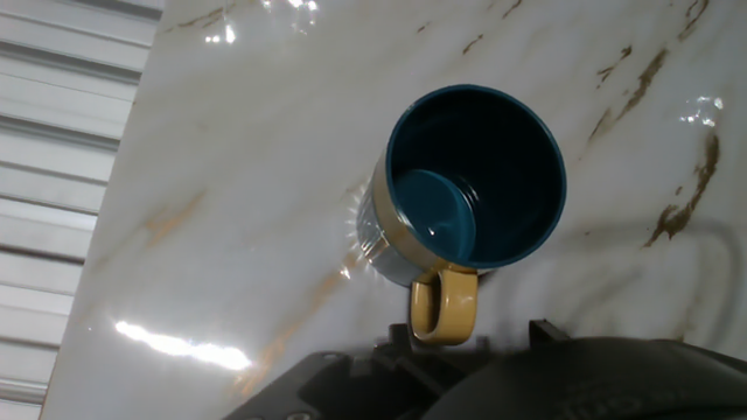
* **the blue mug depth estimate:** 332 millimeters
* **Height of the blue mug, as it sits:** 103 millimeters
